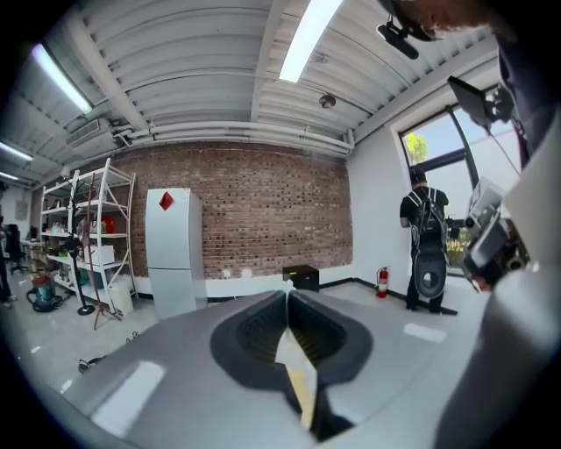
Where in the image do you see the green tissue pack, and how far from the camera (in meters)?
The camera can't see the green tissue pack from here.
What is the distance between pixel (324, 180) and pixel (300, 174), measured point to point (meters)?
Somewhere around 0.49 m.
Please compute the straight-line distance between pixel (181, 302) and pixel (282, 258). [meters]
I get 1.46 m.
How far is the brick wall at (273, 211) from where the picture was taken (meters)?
I'd estimate 2.01 m.
